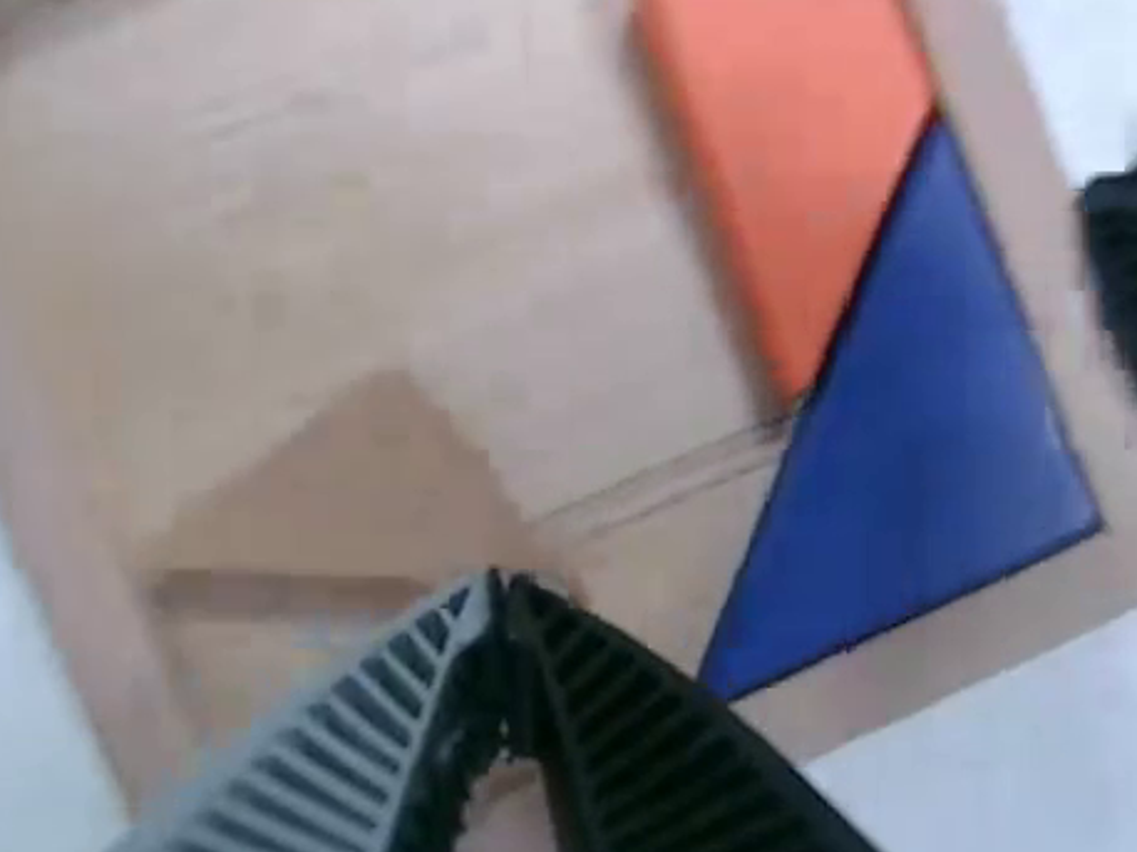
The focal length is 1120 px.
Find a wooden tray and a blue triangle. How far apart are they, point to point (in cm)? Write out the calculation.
Wooden tray: pixel (247, 113), depth ≈ 13.1 cm
Blue triangle: pixel (929, 478), depth ≈ 12.9 cm
Gap across the image ≈ 9.0 cm
Depth gap = 13.1 − 12.9 = 0.2 cm
Distance = √(gap across the image² + depth gap²) = √(9.0² + 0.2²) = 9.0 cm
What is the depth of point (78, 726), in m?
0.131
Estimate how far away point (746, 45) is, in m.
0.128
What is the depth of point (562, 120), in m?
0.131
